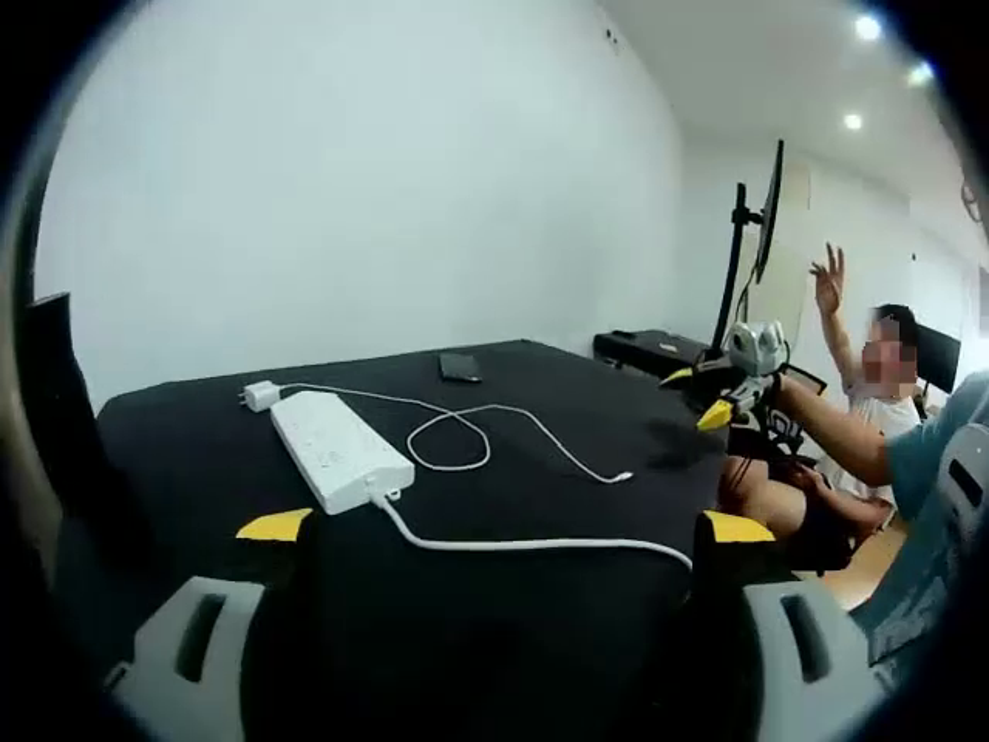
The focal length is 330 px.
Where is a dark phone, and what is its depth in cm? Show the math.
Location: (459, 367)
Endpoints: (439, 367), (478, 367)
Size in the image = 478 − 439 = 39 px
True size ≈ 8.6 cm
Depth = focal length × true size / size in the image = 330 × 8.6 / 39 = 72.8 cm
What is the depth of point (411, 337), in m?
0.77
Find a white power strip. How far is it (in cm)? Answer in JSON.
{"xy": [340, 449], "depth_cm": 29.7}
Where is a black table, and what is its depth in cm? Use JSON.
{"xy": [510, 634], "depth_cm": 17.3}
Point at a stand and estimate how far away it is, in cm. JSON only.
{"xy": [731, 279], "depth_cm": 86.5}
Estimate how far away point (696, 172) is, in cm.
181.4
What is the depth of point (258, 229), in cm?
42.3
